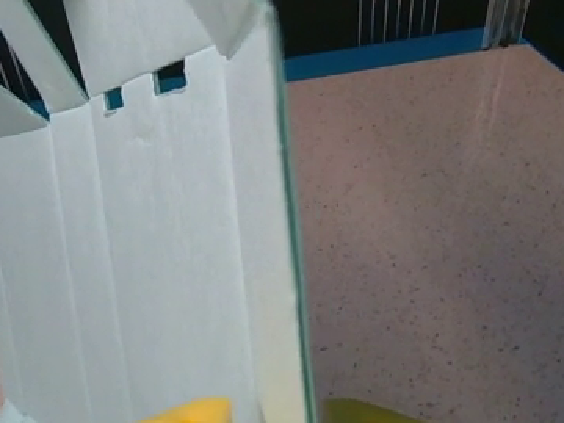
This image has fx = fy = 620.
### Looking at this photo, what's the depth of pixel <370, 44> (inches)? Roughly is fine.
34 inches

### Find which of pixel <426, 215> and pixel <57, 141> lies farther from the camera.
pixel <426, 215>

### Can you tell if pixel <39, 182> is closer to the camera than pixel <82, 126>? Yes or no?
no

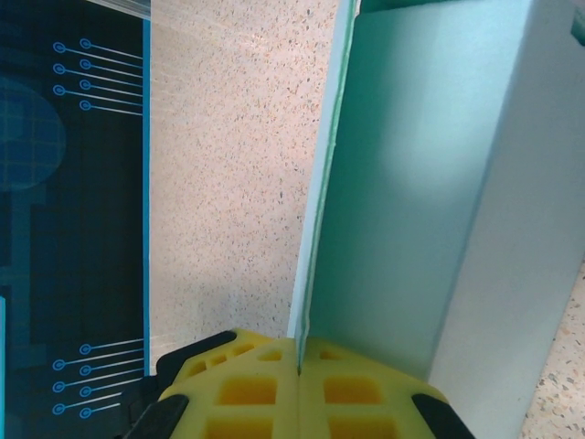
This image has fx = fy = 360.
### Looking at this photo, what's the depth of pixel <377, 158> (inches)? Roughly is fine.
3 inches

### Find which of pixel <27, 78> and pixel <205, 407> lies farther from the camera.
pixel <27, 78>

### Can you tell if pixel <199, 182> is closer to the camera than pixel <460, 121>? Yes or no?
no

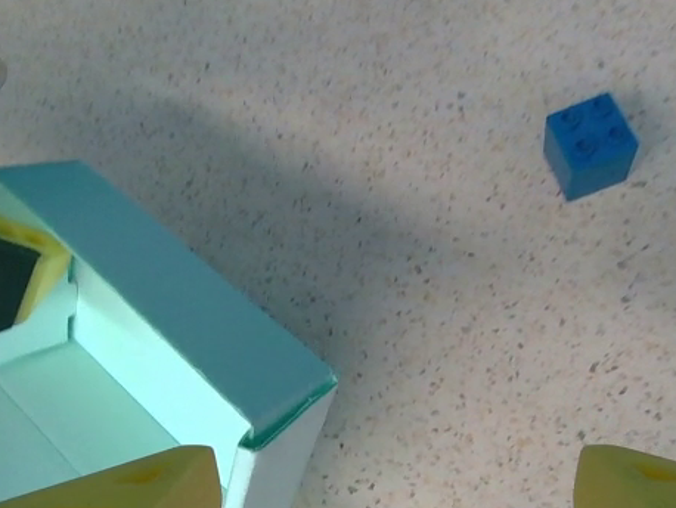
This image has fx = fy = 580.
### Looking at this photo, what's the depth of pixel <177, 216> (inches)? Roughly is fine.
14 inches

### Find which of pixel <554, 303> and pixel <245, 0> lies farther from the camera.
pixel <245, 0>

